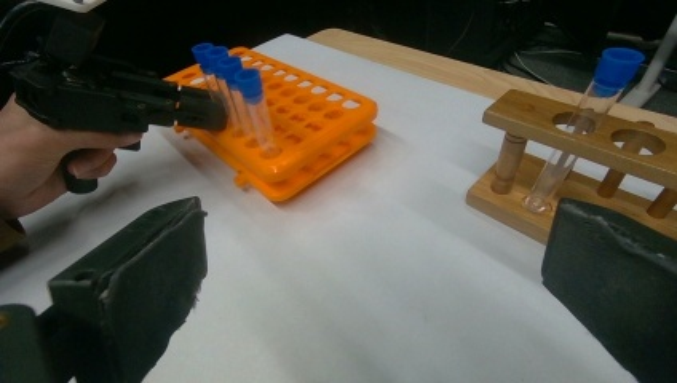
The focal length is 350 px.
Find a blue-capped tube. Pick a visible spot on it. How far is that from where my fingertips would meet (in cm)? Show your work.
Where the fingertips would meet: at (365, 211), depth ≈ 11.2 cm
Blue-capped tube: at (248, 77), depth ≈ 22.6 cm
Ahead = object depth - fingertip depth = 22.6 - 11.2 = 11.4 cm
Right of the fingertips ≈ -6.7 cm
Down from the fingertips ≈ -8.0 cm
Straight-line distance = sqrt(ahead^2 + right^2 + down^2) = sqrt(11.4^2 + (-6.7)^2 + (-8.0)^2) = 15.5 cm
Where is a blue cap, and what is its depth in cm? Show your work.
Pixel: (621, 59)
Edges: (599, 60), (630, 80)
Span in pixels = sqrt((630 - 599)^2 + (80 - 60)^2) = 37 px
Physical span ≈ 1.7 cm
Depth = focal length * physical span / span in pixels = 350 * 1.7 / 37 = 16.1 cm
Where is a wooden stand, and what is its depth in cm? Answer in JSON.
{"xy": [527, 115], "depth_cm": 20.4}
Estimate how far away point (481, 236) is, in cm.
24.9
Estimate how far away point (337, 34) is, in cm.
61.6
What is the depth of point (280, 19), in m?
1.312
